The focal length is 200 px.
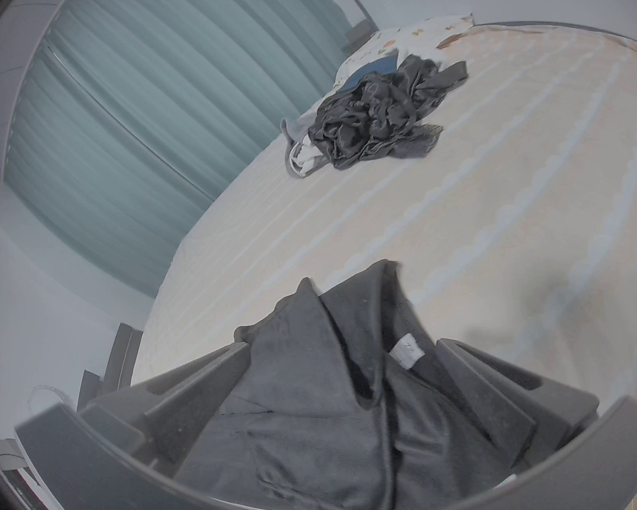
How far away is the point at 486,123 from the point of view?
0.184 m

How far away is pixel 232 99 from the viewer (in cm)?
117.8

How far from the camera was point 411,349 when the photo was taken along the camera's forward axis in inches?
5.37

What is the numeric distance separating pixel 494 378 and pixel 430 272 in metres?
0.122

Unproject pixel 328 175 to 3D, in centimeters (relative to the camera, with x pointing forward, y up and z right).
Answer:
(37.3, 15.2, 1.9)

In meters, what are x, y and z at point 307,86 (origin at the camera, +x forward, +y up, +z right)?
(1.228, 1.233, -0.109)

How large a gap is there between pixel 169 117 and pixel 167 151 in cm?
25.8

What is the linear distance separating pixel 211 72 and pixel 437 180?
5.577ft

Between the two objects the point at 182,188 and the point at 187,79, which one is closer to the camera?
the point at 187,79

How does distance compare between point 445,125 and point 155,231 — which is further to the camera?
point 155,231

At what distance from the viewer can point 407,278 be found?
6.81 inches

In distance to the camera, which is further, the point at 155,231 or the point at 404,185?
the point at 155,231

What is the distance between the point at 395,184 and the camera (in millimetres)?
243

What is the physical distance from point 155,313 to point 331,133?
1.152 m

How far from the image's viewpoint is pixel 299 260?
0.967ft

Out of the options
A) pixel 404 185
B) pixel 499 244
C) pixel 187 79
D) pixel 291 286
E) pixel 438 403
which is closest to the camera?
pixel 438 403

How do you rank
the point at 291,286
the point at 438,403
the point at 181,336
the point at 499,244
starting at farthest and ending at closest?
the point at 181,336, the point at 291,286, the point at 499,244, the point at 438,403

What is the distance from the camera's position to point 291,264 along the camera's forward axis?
0.989ft

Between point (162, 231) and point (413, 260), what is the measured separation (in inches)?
85.83

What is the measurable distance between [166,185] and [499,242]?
2.013 metres

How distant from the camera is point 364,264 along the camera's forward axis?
0.215 metres

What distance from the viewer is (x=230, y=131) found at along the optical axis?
1315mm

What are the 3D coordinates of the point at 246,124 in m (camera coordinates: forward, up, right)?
(1.312, 0.954, -0.556)
